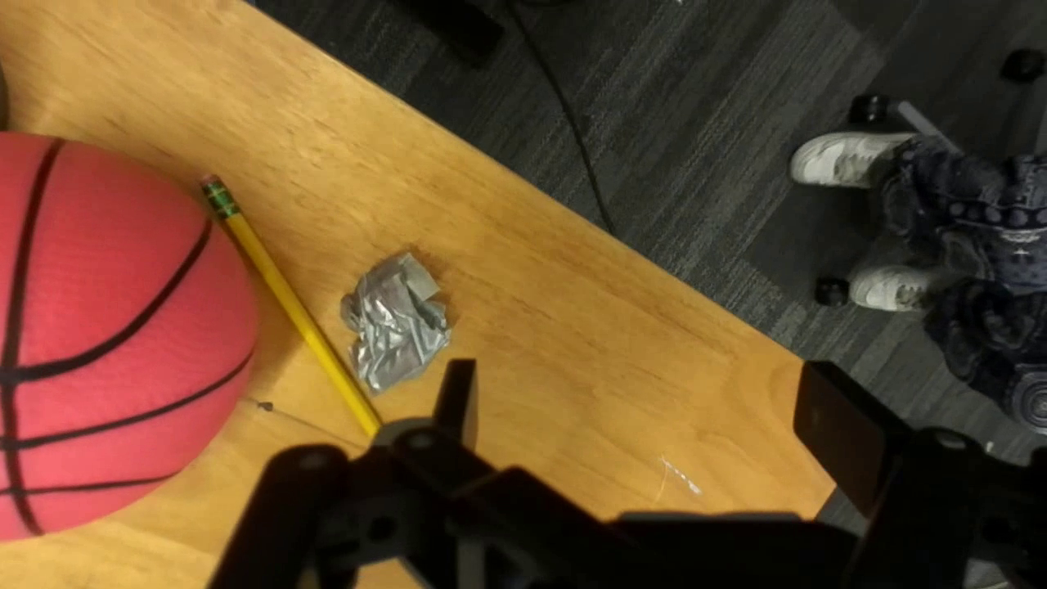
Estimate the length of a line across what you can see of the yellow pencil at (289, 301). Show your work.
Real span ~ 12.8 cm
Opposite edges: (206, 179), (378, 431)
Span in pixels = sqrt((378 - 206)**2 + (431 - 179)**2) = 305 px
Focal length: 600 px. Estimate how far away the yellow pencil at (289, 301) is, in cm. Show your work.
Distance = focal length * real span / span in pixels = 600 * 12.8 / 305 = 25.2 cm
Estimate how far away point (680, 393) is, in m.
0.31
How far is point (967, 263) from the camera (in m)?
0.97
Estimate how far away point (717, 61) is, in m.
1.17
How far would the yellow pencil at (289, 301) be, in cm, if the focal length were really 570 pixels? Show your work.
Distance = focal length * real span / span in pixels = 570 * 12.8 / 305 = 23.9 cm
